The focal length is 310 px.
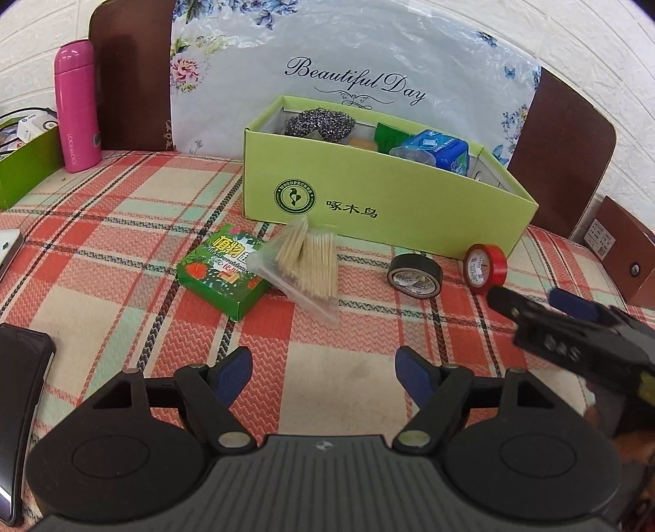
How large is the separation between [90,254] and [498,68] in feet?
1.636

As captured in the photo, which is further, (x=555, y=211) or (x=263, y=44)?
(x=555, y=211)

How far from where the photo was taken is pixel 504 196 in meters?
0.234

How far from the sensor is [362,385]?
184 millimetres

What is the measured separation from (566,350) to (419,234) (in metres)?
0.174

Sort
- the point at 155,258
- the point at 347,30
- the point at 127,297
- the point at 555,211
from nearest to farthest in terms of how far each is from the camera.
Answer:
the point at 127,297, the point at 155,258, the point at 347,30, the point at 555,211

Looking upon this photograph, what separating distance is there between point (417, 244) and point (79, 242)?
0.326 metres

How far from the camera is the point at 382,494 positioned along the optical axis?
0.044m

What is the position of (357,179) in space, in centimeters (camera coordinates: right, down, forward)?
(2.8, -8.1, 24.0)

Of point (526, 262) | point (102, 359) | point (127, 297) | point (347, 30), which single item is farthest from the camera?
point (526, 262)

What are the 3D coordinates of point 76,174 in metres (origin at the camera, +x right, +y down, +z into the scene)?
(-0.338, -0.141, 0.298)

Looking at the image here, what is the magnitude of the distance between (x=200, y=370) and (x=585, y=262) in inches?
21.61

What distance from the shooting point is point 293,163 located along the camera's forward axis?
0.234m

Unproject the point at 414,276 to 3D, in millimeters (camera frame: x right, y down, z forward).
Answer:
(74, 0, 238)

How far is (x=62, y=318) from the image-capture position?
0.164 metres

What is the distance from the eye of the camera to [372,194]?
0.817 ft

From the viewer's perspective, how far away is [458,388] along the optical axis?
0.257 feet

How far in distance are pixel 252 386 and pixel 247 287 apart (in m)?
0.065

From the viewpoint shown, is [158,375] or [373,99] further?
[373,99]

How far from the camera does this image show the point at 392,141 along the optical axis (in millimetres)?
324

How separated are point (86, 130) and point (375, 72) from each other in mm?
396

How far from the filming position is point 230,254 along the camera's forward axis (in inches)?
8.55

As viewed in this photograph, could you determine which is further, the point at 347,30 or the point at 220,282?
the point at 347,30
